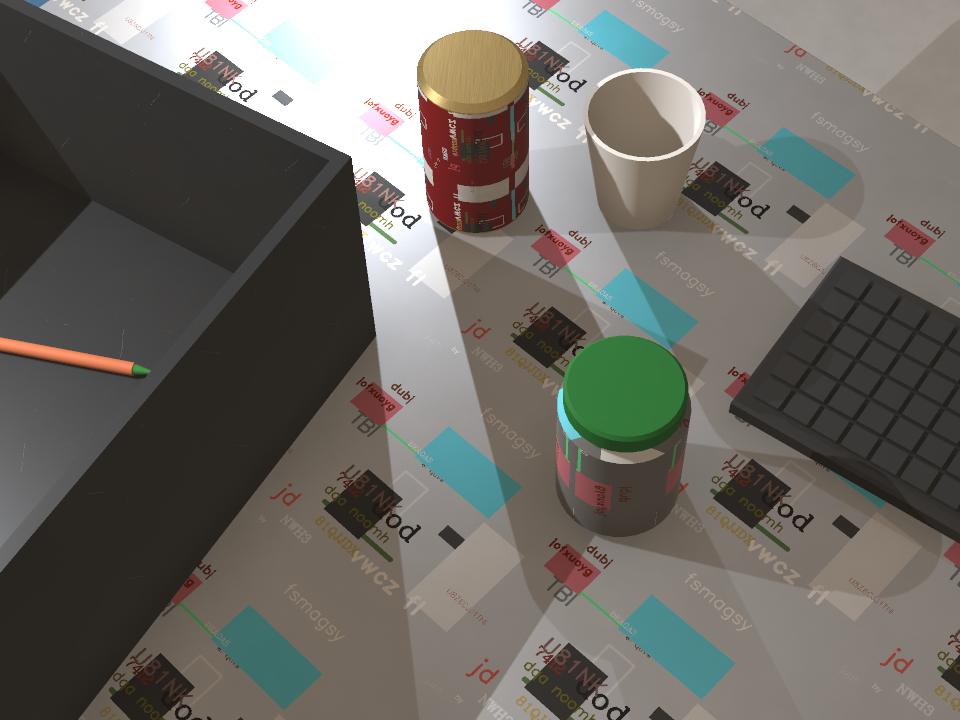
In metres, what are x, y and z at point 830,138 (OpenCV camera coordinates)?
(0.230, -0.146, 1.100)

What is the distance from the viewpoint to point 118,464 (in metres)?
0.81

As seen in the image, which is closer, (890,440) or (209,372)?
(209,372)

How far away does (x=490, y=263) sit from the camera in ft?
3.45

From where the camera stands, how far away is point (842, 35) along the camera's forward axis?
2.42 meters

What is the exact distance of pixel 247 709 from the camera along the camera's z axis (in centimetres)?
89.5

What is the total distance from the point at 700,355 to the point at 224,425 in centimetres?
29.7

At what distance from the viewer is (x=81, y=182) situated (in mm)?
1071

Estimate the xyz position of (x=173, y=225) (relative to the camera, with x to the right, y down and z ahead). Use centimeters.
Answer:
(-19.1, -8.4, 104.4)

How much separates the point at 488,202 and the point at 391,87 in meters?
0.15

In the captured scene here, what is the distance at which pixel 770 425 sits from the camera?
968 millimetres

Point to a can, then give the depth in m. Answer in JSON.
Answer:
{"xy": [475, 130], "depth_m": 0.976}

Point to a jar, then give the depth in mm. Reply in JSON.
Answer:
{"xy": [621, 435], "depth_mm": 855}

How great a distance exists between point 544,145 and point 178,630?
0.40 metres

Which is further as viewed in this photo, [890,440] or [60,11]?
[60,11]

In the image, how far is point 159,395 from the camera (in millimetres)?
812

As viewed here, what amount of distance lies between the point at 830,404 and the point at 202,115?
39.3 cm

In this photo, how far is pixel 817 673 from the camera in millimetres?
898

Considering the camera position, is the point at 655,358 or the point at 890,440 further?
the point at 890,440
